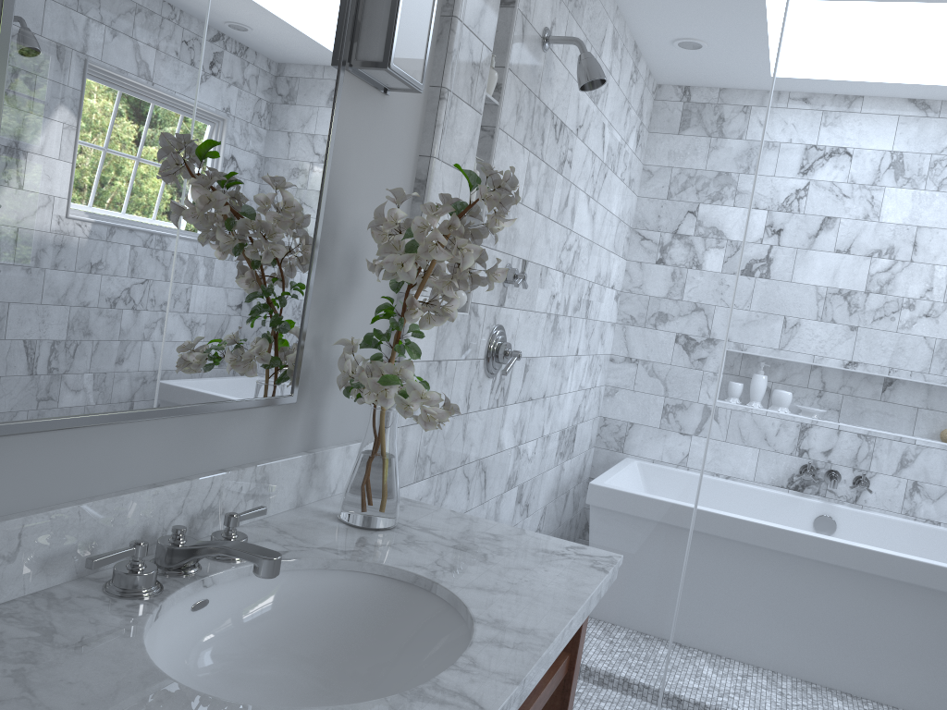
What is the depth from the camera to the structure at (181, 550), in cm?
123.8
